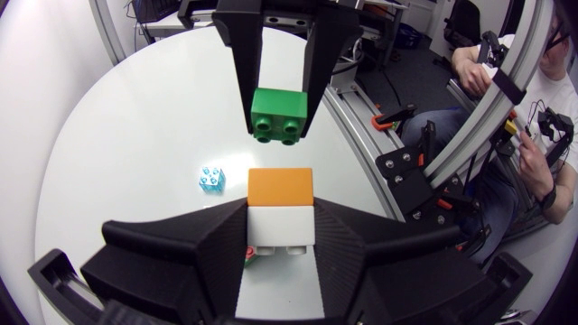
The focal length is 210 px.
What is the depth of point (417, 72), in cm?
178.0
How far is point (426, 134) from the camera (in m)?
0.289
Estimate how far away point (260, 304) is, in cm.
21.1
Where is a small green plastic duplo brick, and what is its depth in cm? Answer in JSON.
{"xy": [278, 114], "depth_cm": 11.1}
